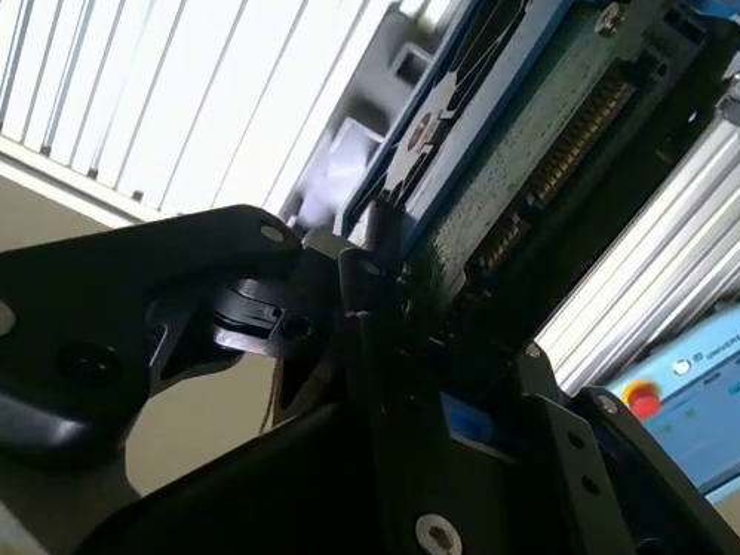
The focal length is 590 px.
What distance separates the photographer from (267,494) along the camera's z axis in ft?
0.23

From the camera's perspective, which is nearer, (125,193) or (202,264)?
(202,264)

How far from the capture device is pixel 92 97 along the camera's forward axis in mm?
498

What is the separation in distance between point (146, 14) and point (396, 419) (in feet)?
1.56

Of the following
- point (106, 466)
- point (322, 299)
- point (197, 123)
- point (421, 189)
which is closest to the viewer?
point (106, 466)

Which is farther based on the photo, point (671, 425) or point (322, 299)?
point (671, 425)

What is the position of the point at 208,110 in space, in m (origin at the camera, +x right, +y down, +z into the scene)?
(-0.134, -0.139, 0.496)

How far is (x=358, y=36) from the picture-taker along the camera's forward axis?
45.8 centimetres

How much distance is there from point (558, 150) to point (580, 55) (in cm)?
2.0

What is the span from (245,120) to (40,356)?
1.492 feet

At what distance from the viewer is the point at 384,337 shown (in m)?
0.10

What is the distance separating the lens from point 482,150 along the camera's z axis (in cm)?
13.0

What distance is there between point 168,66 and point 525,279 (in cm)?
45.2

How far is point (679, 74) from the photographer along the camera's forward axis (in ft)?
0.30

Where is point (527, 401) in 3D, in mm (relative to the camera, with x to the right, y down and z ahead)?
(29, 23, 105)

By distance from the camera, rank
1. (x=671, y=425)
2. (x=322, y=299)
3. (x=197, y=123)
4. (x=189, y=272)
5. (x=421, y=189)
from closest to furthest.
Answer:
(x=189, y=272) < (x=322, y=299) < (x=421, y=189) < (x=197, y=123) < (x=671, y=425)

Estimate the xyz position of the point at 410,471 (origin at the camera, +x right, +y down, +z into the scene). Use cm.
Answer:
(0.5, 2.5, 7.4)

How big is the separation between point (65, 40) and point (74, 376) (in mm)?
498

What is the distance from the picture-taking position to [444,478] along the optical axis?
0.08 meters

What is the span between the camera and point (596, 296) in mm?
552

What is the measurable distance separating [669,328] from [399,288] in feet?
1.73

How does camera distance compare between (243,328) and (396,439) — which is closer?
(396,439)

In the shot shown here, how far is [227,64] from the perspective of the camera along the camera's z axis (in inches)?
18.74
